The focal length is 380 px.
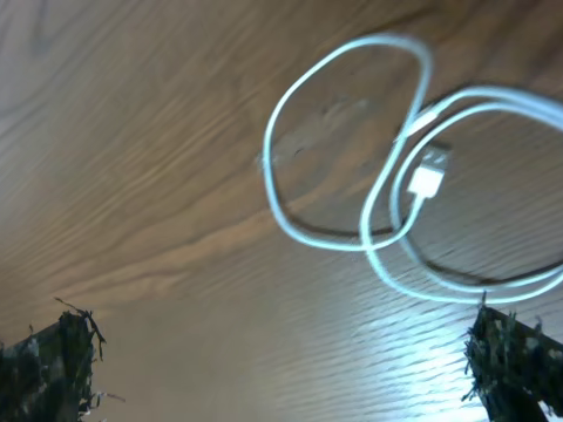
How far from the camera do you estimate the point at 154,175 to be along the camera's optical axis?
0.296 m

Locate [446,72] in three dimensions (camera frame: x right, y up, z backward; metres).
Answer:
(0.084, 0.071, -0.194)

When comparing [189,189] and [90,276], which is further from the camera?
[90,276]

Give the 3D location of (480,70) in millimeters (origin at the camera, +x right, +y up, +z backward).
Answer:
(98, 69, -188)

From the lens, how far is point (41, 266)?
1.283 feet

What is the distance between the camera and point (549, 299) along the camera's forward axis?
19.3 cm

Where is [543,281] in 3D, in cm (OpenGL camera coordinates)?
(13.1, -3.5, -19.2)

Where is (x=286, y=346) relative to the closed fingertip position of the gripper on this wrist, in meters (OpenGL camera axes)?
(0.006, -0.061, -0.175)

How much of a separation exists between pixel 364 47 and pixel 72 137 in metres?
0.264

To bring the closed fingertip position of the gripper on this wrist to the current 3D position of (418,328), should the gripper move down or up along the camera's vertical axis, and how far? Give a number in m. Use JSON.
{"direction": "down", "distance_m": 0.035}

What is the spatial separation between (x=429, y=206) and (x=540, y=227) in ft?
0.170

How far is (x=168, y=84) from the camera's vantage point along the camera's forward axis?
0.901 feet

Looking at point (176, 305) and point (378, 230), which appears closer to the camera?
point (378, 230)

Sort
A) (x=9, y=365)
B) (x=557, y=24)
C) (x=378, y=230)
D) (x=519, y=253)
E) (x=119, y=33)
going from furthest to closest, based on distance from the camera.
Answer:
(x=119, y=33) → (x=378, y=230) → (x=519, y=253) → (x=557, y=24) → (x=9, y=365)

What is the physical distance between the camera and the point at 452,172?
20.2 cm

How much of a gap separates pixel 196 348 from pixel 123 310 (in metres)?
0.084

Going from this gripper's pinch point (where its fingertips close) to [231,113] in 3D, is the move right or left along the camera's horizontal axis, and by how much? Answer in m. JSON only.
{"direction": "left", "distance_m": 0.031}

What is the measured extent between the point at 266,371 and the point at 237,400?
1.73 inches

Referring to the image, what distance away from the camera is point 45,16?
321 millimetres

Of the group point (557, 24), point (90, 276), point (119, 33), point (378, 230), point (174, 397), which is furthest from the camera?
point (90, 276)

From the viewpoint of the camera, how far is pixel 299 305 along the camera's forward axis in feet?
0.848

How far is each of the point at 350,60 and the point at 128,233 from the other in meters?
0.226

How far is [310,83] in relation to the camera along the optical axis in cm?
22.7

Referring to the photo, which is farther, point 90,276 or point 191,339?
point 90,276

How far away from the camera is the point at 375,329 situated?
0.237 meters

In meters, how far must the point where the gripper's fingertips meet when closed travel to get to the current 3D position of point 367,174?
0.148
